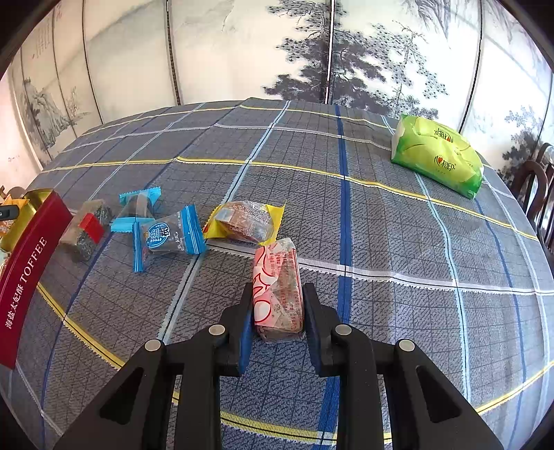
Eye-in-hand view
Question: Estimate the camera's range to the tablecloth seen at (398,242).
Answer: 155 mm

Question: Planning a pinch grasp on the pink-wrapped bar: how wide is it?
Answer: 24 mm

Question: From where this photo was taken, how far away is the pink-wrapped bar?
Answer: 101 mm

